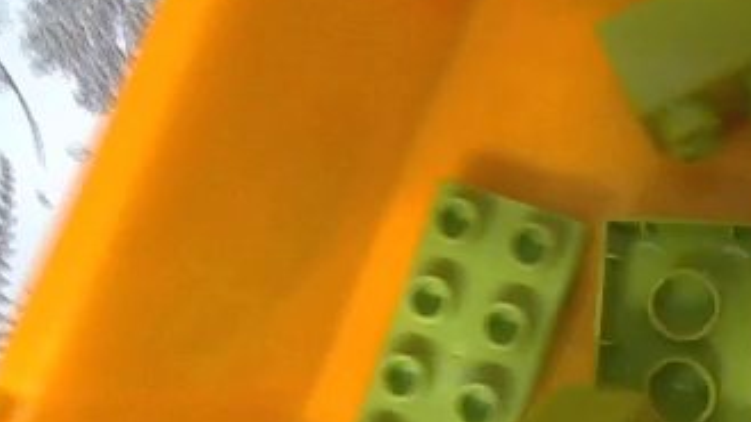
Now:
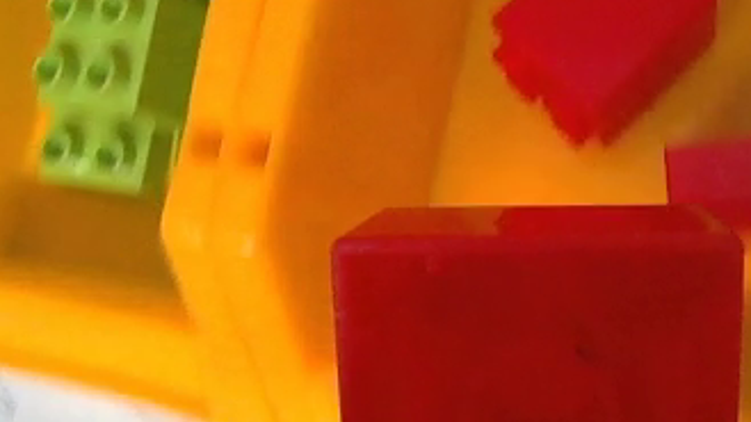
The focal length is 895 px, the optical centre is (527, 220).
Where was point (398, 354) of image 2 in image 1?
moved
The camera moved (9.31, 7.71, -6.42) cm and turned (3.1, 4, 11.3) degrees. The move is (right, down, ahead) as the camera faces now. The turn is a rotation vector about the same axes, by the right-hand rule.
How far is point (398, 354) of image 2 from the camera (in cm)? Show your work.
In image 1: it moved, so can't triangulate
Depth ≈ 6.1 cm
